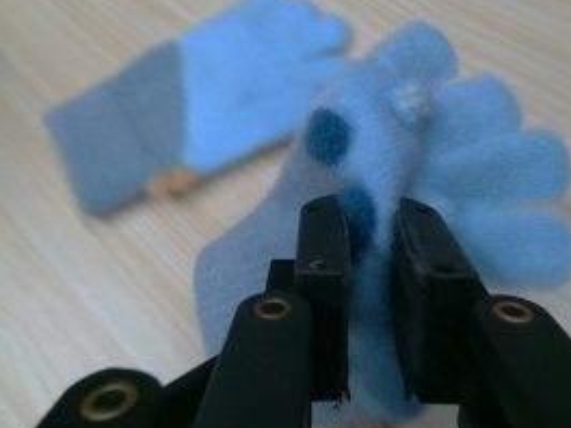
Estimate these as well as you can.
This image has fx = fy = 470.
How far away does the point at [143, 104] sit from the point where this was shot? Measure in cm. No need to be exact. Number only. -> 20
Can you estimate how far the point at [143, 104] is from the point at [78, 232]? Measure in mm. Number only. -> 59
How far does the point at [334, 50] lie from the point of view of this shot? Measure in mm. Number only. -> 212
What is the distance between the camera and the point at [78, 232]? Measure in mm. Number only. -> 200
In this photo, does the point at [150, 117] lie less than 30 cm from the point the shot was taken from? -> yes
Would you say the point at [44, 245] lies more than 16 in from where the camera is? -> no
